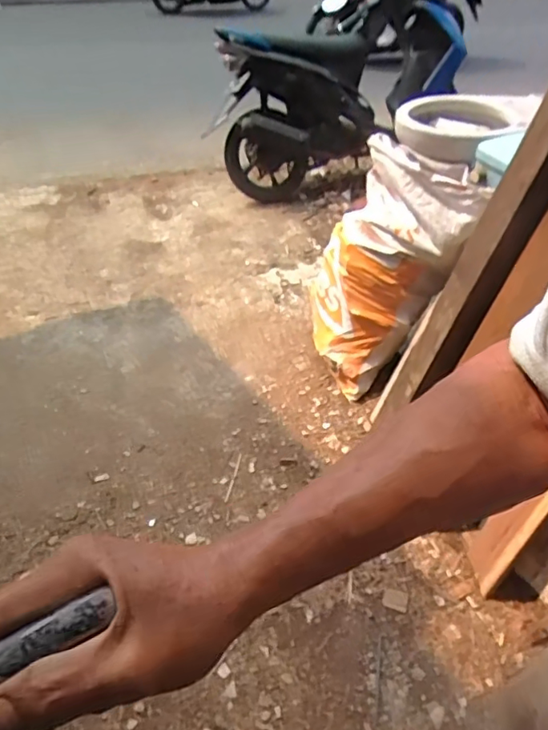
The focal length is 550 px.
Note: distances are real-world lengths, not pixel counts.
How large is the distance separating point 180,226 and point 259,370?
37.05 inches

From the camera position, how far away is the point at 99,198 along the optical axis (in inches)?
100.42

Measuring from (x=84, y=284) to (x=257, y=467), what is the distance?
1073mm

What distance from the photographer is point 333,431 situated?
1578 millimetres

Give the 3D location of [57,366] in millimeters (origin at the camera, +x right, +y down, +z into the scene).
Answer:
(-709, 4, 1789)

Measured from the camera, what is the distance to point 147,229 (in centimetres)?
235.8

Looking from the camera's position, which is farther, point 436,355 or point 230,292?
point 230,292

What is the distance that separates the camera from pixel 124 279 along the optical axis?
2145mm

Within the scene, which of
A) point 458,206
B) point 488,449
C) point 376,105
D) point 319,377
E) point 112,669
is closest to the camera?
point 112,669

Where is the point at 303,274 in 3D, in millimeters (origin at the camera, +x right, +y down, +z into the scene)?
(115, -357, 2151)

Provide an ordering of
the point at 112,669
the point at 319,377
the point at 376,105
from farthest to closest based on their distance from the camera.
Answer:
the point at 376,105
the point at 319,377
the point at 112,669

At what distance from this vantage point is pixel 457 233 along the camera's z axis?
1298 mm

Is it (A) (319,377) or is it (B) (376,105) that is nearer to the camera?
(A) (319,377)

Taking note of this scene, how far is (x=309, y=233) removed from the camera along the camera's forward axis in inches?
92.74

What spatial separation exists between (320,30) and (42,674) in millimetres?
2826

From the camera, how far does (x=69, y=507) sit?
1398mm

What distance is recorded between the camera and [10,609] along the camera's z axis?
0.25 meters

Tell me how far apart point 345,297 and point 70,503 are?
3.026 ft

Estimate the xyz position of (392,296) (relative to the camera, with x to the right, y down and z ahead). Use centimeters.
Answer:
(31.9, -18.4, 146.8)

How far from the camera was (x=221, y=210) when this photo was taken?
248.1cm

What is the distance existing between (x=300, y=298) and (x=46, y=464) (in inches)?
41.40

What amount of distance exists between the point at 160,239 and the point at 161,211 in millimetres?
224
